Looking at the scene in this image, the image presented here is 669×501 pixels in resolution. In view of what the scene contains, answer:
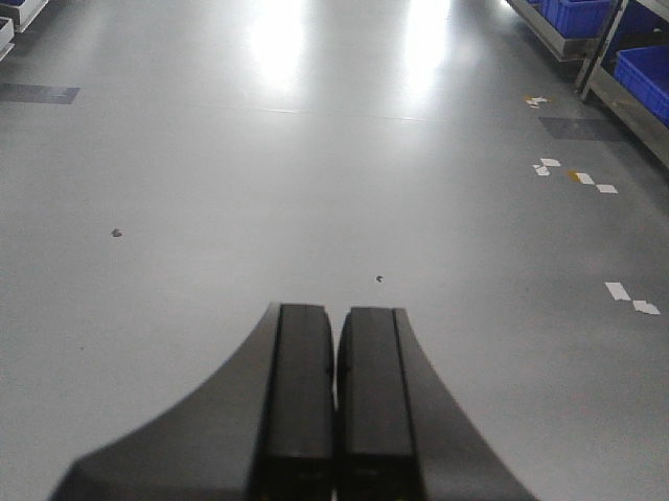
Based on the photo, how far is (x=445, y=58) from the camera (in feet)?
8.092

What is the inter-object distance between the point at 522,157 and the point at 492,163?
13.4cm

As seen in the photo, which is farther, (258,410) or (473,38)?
(473,38)

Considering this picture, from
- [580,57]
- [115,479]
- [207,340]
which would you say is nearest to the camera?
[115,479]

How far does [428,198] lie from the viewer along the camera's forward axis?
1.699 m

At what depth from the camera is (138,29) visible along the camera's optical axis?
2.366m

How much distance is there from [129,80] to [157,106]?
22.2 centimetres

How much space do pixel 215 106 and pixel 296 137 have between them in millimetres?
346

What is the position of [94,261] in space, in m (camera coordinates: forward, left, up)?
(1.379, 0.603, -0.089)

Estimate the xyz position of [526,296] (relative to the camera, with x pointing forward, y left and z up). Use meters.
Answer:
(1.445, -0.569, -0.193)

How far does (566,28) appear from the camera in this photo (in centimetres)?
222.8

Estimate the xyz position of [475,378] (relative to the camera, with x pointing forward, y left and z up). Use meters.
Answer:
(1.247, -0.368, -0.363)

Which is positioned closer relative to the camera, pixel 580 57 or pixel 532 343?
pixel 532 343

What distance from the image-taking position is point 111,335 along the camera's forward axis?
4.030 feet

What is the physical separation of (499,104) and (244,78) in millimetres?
1074

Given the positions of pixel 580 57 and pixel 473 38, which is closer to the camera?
pixel 580 57

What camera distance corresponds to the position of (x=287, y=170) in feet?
5.675

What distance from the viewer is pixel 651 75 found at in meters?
1.914

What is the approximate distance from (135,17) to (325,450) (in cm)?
273.5

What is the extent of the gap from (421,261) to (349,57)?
125.2 cm

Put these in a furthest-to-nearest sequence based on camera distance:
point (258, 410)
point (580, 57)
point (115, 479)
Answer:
point (580, 57)
point (258, 410)
point (115, 479)

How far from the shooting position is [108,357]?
118.7 centimetres

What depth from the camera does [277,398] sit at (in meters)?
0.094
